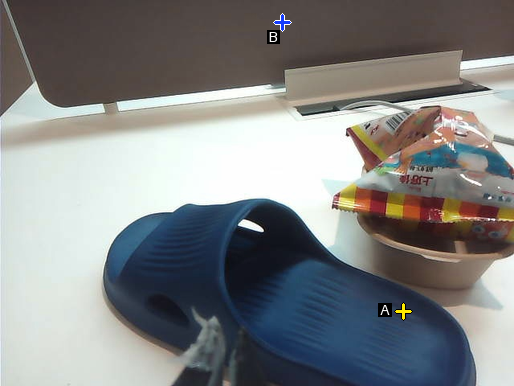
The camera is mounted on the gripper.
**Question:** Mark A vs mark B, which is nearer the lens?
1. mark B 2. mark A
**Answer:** 2

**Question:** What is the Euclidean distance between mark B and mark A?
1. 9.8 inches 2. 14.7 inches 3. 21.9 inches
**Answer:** 3

